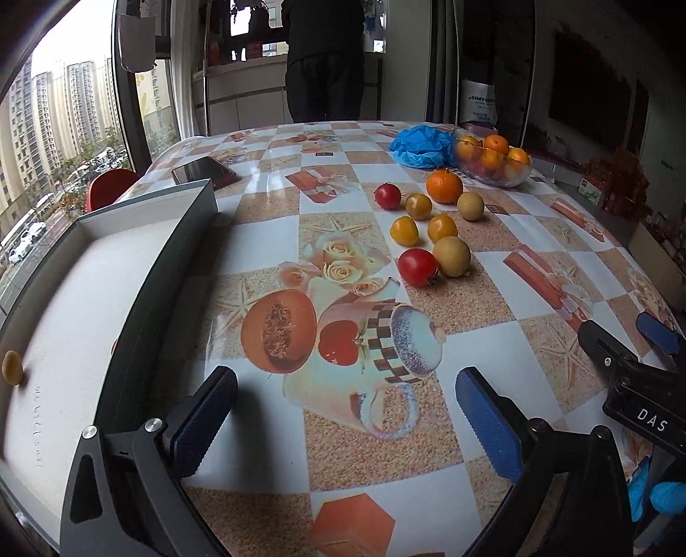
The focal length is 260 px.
(1) What's the grasp width for the red cherry tomato located at (418, 268)?
Solution: 23 mm.
(2) What is the depth value of the dark phone located at (203, 169)?
a) 202 mm
b) 314 mm
Solution: b
(3) Tell me the distance from the camera to the red cherry tomato located at (418, 268).
a) 145 mm
b) 73 mm
Solution: a
